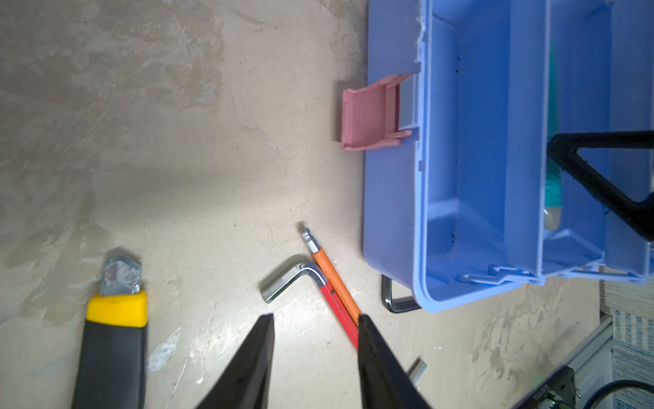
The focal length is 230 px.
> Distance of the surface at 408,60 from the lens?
15.9 centimeters
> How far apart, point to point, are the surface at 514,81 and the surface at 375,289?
20.8 centimeters
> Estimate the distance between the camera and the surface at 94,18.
14.1 centimeters
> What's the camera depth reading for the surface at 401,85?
15.8 centimeters
